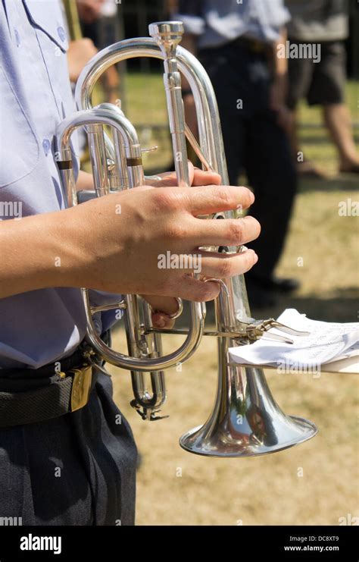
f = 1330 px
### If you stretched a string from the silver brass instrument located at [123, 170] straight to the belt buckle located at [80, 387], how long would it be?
~183mm

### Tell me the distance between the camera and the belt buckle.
~1092mm

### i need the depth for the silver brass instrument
~1104mm

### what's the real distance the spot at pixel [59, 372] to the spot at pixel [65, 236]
~133mm

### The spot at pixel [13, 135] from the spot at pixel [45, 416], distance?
~226mm

